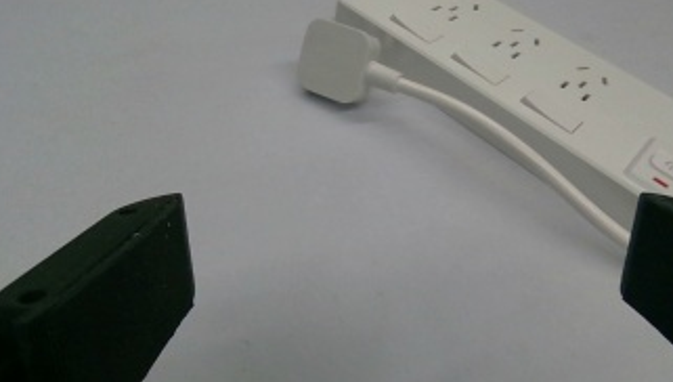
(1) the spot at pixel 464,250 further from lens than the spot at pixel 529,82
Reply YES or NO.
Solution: NO
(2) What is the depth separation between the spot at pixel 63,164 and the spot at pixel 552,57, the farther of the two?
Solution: Roughly 3.9 cm
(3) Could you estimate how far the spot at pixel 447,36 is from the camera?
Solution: Roughly 25.1 cm
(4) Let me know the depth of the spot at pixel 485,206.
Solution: Roughly 20.7 cm
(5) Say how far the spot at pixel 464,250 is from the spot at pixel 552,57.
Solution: Roughly 13.2 cm
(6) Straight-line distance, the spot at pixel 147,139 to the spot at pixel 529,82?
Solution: Roughly 19.0 cm
